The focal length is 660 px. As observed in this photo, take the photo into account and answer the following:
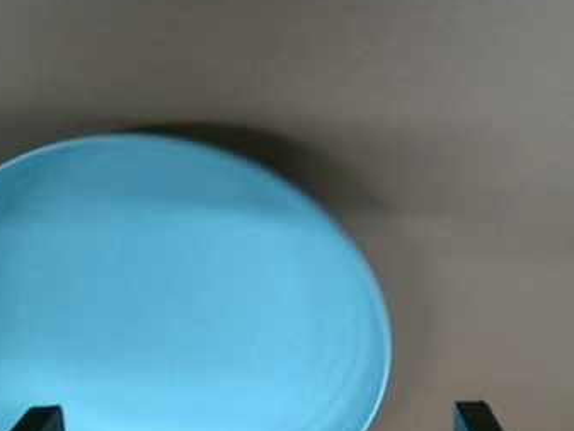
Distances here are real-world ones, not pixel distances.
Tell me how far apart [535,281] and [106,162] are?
0.190 meters

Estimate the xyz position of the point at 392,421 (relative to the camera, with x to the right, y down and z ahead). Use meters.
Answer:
(0.053, 0.102, 0.332)

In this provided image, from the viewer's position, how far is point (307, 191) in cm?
27.3

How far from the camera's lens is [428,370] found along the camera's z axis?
314 millimetres

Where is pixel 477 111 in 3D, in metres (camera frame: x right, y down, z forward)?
(0.073, -0.040, 0.249)

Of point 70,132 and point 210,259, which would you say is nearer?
point 70,132

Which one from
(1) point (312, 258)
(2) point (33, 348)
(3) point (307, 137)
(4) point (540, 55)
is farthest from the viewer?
(2) point (33, 348)

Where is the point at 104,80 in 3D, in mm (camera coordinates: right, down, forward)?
(-71, -53, 256)

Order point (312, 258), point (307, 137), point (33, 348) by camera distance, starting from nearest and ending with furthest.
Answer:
point (307, 137) < point (312, 258) < point (33, 348)

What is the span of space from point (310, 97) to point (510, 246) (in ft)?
0.348

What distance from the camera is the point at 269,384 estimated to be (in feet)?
1.057

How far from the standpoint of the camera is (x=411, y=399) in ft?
1.064

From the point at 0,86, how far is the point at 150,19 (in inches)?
2.69

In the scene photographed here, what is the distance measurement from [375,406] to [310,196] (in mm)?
102

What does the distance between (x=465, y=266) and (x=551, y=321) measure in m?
0.049

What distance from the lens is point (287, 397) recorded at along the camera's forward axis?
32.5 centimetres

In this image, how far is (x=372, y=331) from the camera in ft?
0.962

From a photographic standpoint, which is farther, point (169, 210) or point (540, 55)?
point (169, 210)

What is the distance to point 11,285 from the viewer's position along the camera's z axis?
0.996ft

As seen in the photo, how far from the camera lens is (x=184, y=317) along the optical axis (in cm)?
30.8

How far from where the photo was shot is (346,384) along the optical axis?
1.026 feet

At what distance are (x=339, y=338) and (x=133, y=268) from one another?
0.098 meters

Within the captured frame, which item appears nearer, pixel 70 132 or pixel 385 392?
pixel 70 132
